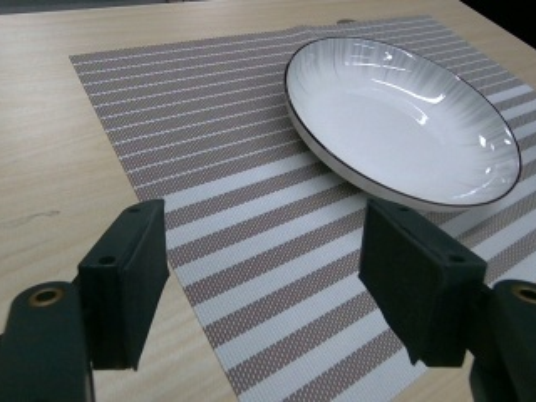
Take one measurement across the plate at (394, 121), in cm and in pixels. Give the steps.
True span ≈ 17.7 cm
Edges: (287, 70), (514, 184)
Span in the image = √((514 − 287)² + (184 − 70)²) = 254 px
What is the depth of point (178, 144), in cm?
24.9
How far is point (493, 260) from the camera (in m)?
0.242
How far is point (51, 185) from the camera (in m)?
0.210
